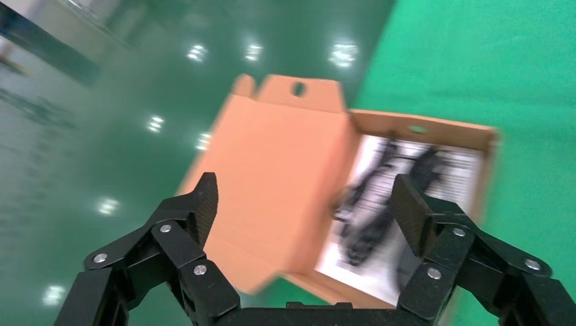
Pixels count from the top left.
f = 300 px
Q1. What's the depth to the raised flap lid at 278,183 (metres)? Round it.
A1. 0.43

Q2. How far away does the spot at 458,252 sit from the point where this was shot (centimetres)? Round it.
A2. 10

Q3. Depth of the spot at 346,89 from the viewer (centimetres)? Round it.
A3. 50

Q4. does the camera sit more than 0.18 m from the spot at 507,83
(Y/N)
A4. Y

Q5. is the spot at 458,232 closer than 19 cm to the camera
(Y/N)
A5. Y

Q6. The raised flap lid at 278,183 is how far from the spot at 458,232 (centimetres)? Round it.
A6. 33

